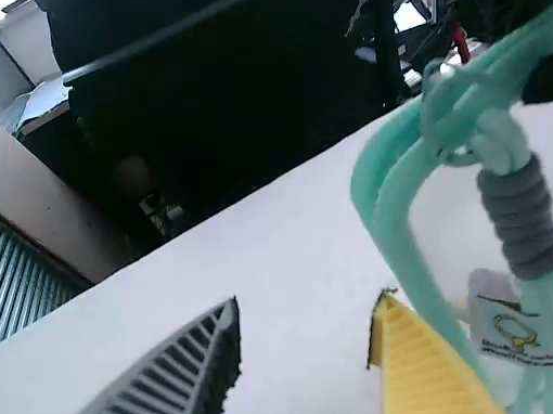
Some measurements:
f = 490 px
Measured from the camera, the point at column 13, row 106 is 1.791 m away.
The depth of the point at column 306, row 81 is 0.717 m.
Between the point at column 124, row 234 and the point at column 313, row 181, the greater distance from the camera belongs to the point at column 124, row 234.
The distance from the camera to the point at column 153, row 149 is 0.710 m.
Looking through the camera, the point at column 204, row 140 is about 0.710 m away.
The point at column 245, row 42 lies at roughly 0.622 m from the camera.
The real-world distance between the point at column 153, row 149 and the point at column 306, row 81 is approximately 0.242 m.
